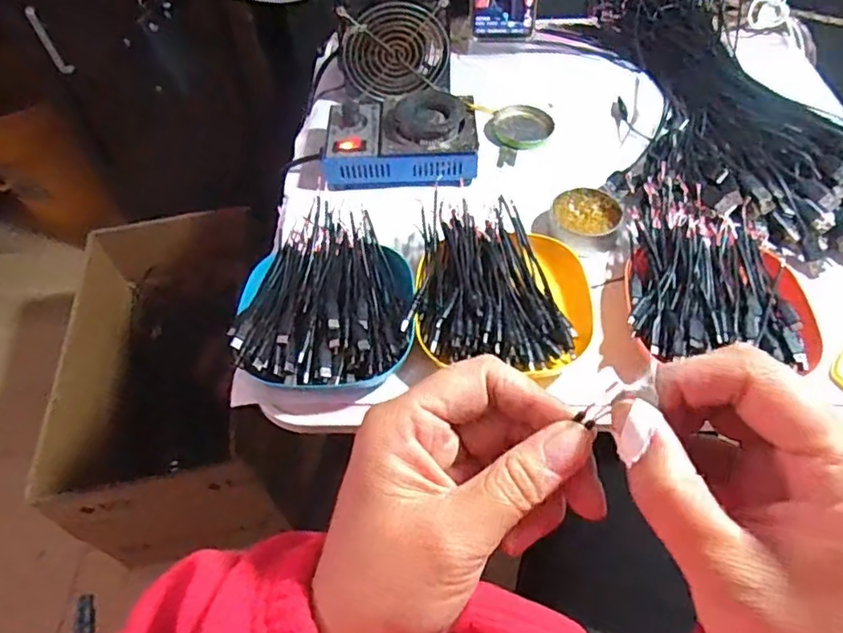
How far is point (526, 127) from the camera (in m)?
0.65
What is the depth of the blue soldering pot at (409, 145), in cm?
60.6
